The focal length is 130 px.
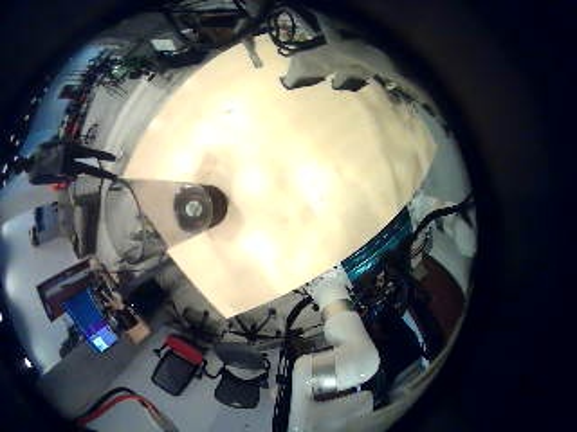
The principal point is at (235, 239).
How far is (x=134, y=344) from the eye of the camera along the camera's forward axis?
45.35 inches

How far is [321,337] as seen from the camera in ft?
4.034

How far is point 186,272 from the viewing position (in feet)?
1.578

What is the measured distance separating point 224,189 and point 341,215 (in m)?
0.310

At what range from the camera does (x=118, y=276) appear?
1548 millimetres

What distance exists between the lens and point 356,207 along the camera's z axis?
0.848 ft

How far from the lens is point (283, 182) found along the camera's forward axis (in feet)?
0.985

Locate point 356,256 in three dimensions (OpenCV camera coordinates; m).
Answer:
(0.384, 0.055, 0.335)

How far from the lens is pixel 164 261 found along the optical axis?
3.762ft

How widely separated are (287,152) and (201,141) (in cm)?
23.8

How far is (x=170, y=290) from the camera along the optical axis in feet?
5.668

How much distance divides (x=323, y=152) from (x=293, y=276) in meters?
0.339

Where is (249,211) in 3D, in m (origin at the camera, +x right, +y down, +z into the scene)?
(0.038, -0.073, 0.347)

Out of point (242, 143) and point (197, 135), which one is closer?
point (242, 143)

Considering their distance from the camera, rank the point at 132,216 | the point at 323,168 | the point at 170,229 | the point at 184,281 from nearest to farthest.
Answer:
the point at 170,229
the point at 132,216
the point at 323,168
the point at 184,281

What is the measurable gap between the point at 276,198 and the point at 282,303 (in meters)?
1.270

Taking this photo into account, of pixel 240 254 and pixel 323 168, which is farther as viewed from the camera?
pixel 240 254

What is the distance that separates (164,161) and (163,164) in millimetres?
14

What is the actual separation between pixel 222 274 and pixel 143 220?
0.344 m

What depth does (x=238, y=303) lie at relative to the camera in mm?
452

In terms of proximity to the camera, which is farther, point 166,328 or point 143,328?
point 166,328

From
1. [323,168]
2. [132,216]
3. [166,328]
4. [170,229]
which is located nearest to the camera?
[170,229]

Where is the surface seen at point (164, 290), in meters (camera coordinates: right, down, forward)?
(-1.031, 0.756, 1.766)
